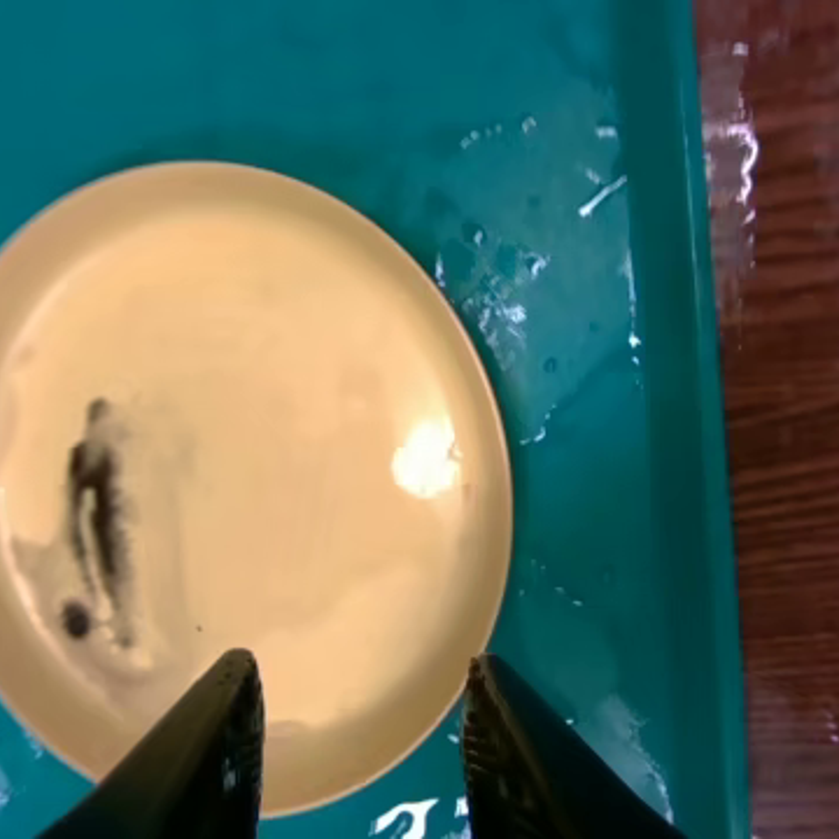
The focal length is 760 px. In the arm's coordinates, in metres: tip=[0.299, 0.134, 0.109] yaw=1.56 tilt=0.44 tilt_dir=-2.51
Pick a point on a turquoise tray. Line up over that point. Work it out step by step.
Turquoise tray: at (488, 117)
Where the gripper would land: (477, 513)
Gap right in the picture ≈ 0.001 m
Gap up in the picture ≈ 0.107 m
Picture right, in the arm's axes = (cos(yaw), sin(yaw)) = (cos(1.56), sin(1.56)) = (0.011, 1.000)
Picture up, in the arm's axes = (-sin(yaw), cos(yaw)) = (-1.000, 0.011)
Move = gap right * picture right + gap up * picture up = 0.001 * (0.011, 1.000) + 0.107 * (-1.000, 0.011) = (-0.107, 0.002) m
Target = tip + move = (0.299, 0.134) + (-0.107, 0.002) = (0.192, 0.136) m
Distance to move = sqrt((-0.107)^2 + 0.002^2) = 0.107 m
Already lined up (within 0.02 m)? 0.107 >= 0.02, so no
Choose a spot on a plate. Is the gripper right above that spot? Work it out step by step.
Plate: at (217, 467)
Where the gripper would land: (477, 513)
Gap right in the picture ≈ -0.078 m
Gap up in the picture ≈ 0.009 m
Picture right, in the arm's axes = (cos(yaw), sin(yaw)) = (cos(1.56), sin(1.56)) = (0.011, 1.000)
Picture up, in the arm's axes = (-sin(yaw), cos(yaw)) = (-1.000, 0.011)
Move = gap right * picture right + gap up * picture up = -0.078 * (0.011, 1.000) + 0.009 * (-1.000, 0.011) = (-0.010, -0.078) m
Target = tip + move = (0.299, 0.134) + (-0.010, -0.078) = (0.289, 0.056) m
Distance to move = sqrt((-0.010)^2 + (-0.078)^2) = 0.079 m
Lined up (within 0.02 m)? 0.079 >= 0.02, so no
